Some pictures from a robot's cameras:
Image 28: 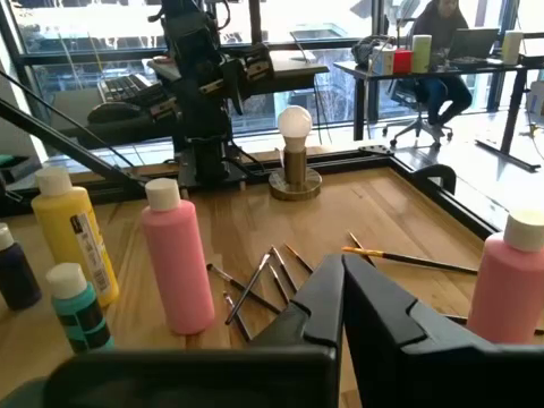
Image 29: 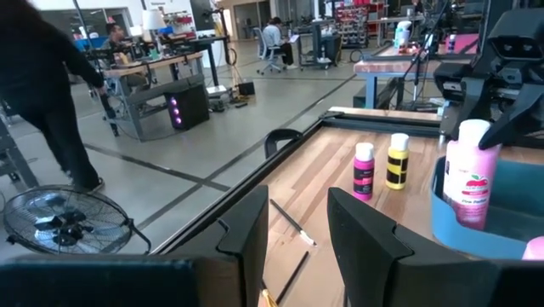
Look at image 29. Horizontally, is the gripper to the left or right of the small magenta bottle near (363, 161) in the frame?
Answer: Left.
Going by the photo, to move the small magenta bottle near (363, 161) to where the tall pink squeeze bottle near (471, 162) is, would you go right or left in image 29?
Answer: Right.
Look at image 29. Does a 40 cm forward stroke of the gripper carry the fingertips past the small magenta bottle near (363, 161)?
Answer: Yep.
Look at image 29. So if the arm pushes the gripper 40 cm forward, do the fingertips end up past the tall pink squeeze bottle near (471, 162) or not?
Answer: Yep.
